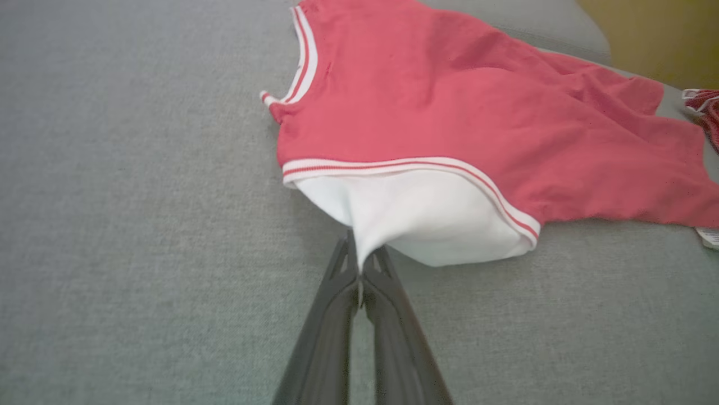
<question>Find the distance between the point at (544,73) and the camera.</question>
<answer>25.3cm from the camera.</answer>
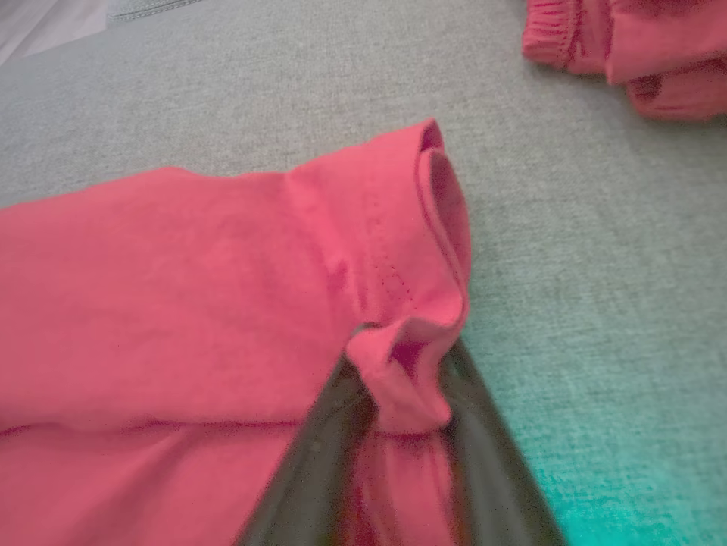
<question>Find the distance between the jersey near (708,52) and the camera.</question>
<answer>9.2cm from the camera.</answer>
